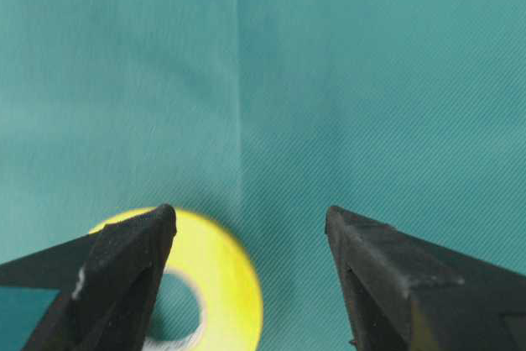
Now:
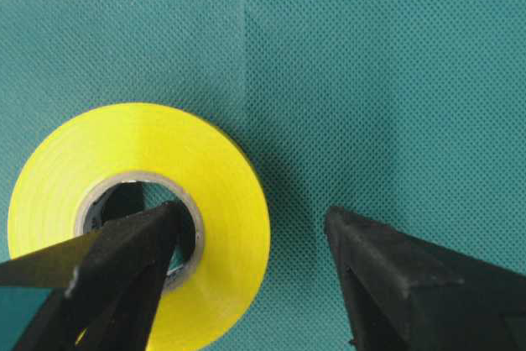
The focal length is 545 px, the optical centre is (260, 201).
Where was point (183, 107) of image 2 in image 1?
[191, 210]
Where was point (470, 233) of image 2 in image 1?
hidden
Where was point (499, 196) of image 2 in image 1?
hidden
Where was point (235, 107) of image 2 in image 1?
[233, 209]
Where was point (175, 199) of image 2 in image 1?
[185, 285]
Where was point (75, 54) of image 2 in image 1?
[107, 169]
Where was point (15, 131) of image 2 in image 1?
[56, 230]
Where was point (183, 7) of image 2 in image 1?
[192, 133]
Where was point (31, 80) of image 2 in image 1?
[71, 189]
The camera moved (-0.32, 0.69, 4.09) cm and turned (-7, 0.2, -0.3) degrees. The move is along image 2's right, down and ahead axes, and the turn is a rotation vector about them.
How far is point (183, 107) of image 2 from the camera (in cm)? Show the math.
Same point in image 1: (191, 210)
Lens distortion: small
Corrected for the turn = (191, 210) rotated by (7, -0.2, 0.3) degrees = (189, 143)
Parallax in y = 143 - 107 = 36 px
Pixels from centre = 143 - 201 = -58 px
Depth = (focal length · move down - pixels from centre · move ahead) / parallax = (545 · 0.69 - (-58) · 4.09) / 36 = (376.05 - (-237.22)) / 36 = 613.27 / 36 = 17.0 cm
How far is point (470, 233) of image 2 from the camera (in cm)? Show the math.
Same point in image 1: hidden, so can't triangulate
Estimated depth ≈ 17.3 cm
